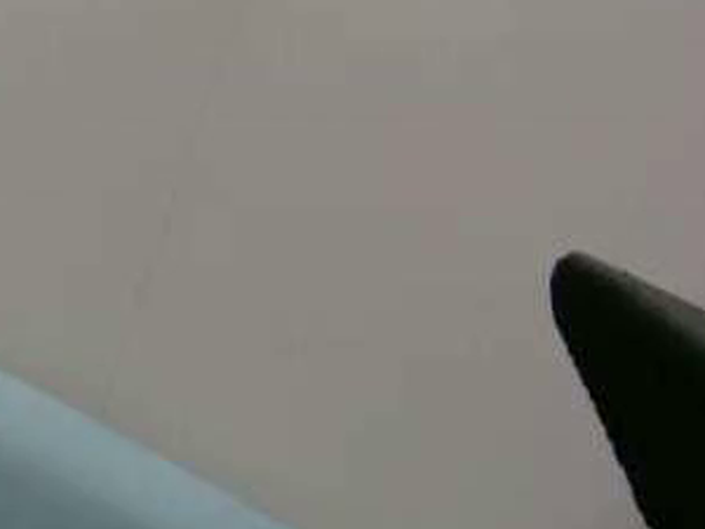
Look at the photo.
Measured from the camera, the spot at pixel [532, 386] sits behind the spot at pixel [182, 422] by 12.9 centimeters.
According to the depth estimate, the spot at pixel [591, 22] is 85.8 centimeters from the camera.
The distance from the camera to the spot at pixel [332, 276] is 78.6 centimeters.
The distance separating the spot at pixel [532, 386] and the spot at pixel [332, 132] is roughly 30.3 centimeters.
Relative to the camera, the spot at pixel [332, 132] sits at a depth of 77.3 centimeters.
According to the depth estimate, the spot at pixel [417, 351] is 82.4 centimeters from the camera.
